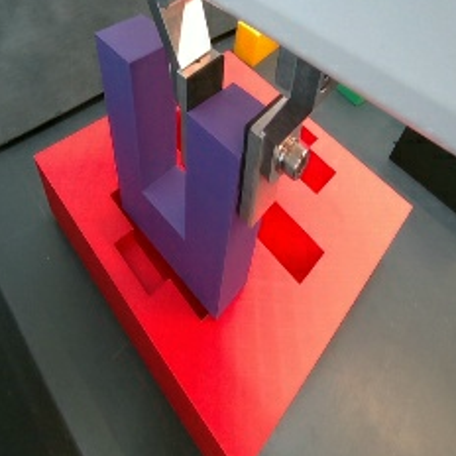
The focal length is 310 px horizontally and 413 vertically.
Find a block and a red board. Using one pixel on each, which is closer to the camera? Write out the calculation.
Block: at (252, 46), depth ≈ 43.2 cm
Red board: at (230, 380), depth ≈ 18.1 cm
Compare the depths: 18.1 < 43.2
Answer: red board
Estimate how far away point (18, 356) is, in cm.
20.8
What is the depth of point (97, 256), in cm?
21.0
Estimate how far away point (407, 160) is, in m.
0.370
